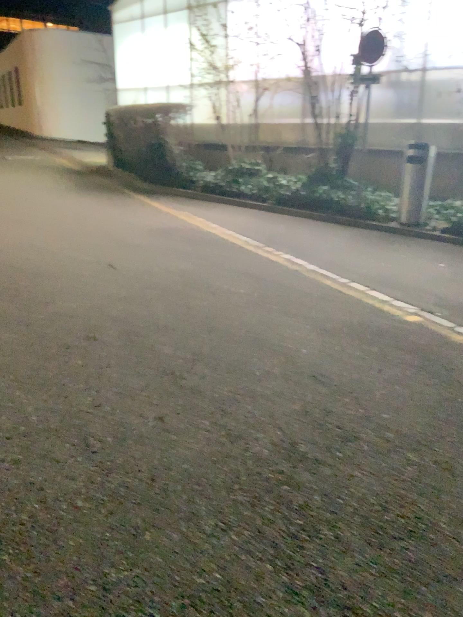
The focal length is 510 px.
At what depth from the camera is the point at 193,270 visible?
493 cm

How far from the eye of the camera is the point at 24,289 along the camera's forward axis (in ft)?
14.0

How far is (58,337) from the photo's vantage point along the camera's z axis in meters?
3.45

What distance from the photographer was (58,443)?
93.3 inches

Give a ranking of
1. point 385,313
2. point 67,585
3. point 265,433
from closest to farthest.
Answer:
point 67,585 → point 265,433 → point 385,313

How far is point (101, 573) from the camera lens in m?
1.72

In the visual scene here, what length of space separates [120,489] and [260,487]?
0.58 metres

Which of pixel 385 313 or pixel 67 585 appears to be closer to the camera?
pixel 67 585

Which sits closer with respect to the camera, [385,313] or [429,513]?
[429,513]

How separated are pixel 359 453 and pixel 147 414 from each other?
106 centimetres

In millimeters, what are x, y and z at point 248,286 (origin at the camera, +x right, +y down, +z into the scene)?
(159, -133, 4574)

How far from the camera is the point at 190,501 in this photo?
2.05 m

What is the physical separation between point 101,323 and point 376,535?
2432 millimetres

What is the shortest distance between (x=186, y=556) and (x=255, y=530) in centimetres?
28

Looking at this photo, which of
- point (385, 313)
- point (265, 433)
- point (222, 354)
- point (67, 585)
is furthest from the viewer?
point (385, 313)

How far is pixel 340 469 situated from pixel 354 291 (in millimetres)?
2562

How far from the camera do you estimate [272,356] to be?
10.9 feet

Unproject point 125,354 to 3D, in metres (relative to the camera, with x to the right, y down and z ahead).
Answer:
(-0.67, 0.33, 3.26)

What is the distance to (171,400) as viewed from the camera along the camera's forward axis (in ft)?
9.08

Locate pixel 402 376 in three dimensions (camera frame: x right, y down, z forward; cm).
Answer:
(105, 46, 315)

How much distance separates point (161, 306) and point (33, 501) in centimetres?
218

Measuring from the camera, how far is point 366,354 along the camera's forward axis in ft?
11.2
